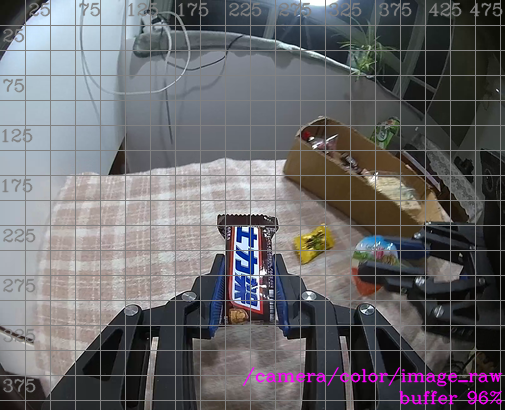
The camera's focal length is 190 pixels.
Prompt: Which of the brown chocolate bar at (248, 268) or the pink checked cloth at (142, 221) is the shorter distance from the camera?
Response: The brown chocolate bar.

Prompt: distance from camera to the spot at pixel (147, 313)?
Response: 0.070 m.

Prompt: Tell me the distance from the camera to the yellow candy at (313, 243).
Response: 0.188 m.

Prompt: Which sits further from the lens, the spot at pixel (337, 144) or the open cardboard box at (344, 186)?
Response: The spot at pixel (337, 144).

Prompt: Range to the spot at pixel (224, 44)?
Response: 0.401 m.

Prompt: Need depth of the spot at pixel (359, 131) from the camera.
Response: 0.791 m.

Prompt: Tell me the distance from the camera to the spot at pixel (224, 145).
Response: 0.677 m.

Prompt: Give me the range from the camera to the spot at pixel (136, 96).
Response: 0.440 m.

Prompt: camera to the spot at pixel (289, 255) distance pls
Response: 0.184 m.

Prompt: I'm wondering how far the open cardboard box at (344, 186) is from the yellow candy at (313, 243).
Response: 0.080 m.

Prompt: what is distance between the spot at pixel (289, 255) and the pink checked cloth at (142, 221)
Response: 0.152 m.

